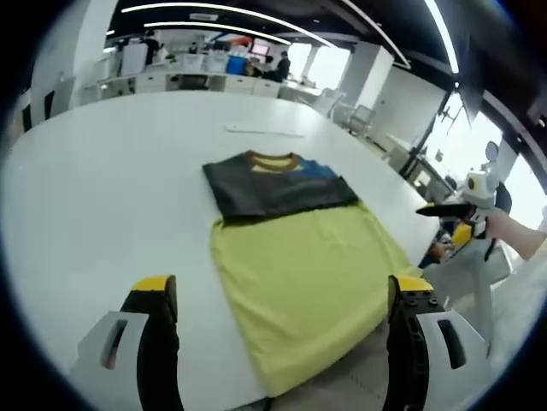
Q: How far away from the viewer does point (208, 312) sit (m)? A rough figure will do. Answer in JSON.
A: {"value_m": 0.16}
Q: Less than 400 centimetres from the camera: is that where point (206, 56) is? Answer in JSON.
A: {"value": true}
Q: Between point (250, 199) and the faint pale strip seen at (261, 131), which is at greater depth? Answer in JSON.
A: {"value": "faint pale strip seen at (261, 131)"}
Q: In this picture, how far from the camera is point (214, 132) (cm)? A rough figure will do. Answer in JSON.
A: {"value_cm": 47}
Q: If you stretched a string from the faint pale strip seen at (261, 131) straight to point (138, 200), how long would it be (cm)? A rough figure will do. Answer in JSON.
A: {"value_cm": 43}
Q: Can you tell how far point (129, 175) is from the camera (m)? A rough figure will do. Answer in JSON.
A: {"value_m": 0.25}
